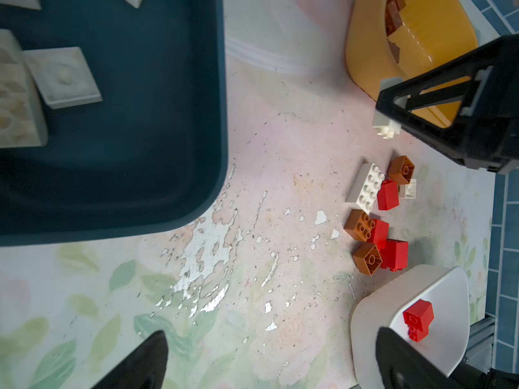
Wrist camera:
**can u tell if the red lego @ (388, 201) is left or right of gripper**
right

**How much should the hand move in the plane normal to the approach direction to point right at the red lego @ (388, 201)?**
right 0.181 meters / down 0.057 meters

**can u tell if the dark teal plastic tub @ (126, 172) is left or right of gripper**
left

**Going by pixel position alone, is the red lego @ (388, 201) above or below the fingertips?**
above

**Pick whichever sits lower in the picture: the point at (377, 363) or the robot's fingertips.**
the point at (377, 363)

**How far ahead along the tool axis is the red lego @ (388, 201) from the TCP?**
roughly 0.243 meters

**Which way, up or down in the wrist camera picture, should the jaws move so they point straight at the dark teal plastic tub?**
up

